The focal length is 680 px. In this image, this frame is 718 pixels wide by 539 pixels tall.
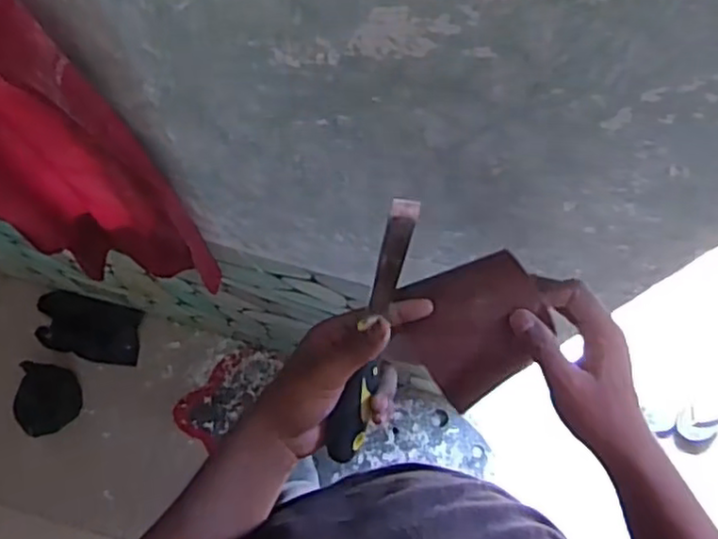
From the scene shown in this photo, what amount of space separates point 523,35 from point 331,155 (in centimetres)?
25.6

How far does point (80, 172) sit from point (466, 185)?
555 millimetres

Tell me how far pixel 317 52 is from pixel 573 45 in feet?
0.56

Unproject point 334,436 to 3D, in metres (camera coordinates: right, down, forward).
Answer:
(-0.018, 0.122, 0.499)

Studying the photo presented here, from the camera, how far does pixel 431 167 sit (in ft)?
1.91

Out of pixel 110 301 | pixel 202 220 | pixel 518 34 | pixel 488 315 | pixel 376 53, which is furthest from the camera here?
pixel 110 301

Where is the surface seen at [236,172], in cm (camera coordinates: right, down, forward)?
(-12.7, -10.1, 71.4)

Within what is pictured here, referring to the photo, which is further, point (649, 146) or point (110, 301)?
point (110, 301)

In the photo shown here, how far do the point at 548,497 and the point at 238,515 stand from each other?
119.1cm

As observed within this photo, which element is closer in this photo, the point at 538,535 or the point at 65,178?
the point at 538,535

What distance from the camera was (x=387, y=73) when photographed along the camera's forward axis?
46.5 cm

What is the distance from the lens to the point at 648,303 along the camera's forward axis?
7.206 feet

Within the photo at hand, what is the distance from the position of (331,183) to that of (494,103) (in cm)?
23.9

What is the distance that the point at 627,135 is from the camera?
457mm

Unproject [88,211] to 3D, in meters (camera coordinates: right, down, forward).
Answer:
(-0.407, -0.087, 1.029)

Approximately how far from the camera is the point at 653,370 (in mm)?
2167

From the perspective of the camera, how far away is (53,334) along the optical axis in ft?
6.21

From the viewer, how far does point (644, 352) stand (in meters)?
2.19

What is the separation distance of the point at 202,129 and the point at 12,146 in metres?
0.36

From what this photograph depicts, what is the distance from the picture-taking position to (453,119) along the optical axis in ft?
1.64

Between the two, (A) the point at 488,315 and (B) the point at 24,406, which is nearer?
(A) the point at 488,315

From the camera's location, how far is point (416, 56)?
43.4cm

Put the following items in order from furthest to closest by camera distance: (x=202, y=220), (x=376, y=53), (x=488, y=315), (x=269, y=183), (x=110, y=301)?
(x=110, y=301), (x=202, y=220), (x=269, y=183), (x=488, y=315), (x=376, y=53)
